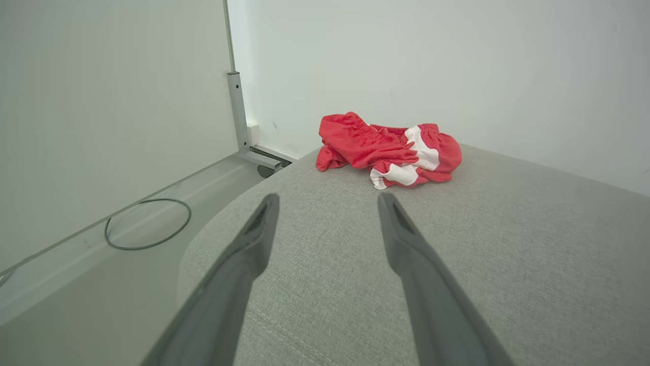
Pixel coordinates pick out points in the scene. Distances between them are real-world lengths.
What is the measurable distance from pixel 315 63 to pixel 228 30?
303 mm

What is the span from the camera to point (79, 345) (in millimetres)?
474

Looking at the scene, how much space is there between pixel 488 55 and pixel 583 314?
566mm

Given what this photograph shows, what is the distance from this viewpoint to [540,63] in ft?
1.658

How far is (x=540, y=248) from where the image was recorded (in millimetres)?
251

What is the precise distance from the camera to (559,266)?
0.764 feet

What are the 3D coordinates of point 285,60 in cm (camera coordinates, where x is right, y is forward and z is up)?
(-13.6, 81.8, 44.8)

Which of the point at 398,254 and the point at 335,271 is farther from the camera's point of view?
the point at 335,271

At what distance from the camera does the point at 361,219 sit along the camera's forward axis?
11.50 inches

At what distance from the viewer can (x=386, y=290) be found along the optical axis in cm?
22.5

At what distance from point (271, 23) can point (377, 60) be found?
38.5 cm

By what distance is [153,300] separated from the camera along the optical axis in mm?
582

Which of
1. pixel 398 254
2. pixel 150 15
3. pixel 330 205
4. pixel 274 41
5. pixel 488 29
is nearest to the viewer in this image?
pixel 398 254

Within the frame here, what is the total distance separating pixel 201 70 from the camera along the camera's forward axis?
752 mm

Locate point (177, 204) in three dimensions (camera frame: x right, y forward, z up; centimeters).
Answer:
(-54.5, 89.6, -4.1)

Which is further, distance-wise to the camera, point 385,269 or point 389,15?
point 389,15

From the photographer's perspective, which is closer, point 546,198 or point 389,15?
point 546,198

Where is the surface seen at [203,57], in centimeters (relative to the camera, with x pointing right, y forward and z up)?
(-37.5, 74.2, 42.0)

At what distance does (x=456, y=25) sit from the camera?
55.4 centimetres

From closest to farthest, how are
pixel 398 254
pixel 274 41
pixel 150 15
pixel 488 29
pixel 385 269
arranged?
pixel 398 254, pixel 385 269, pixel 488 29, pixel 150 15, pixel 274 41

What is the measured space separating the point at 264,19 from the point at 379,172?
76.8 cm

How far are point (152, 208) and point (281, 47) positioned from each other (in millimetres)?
704

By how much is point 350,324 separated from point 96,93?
75.3cm
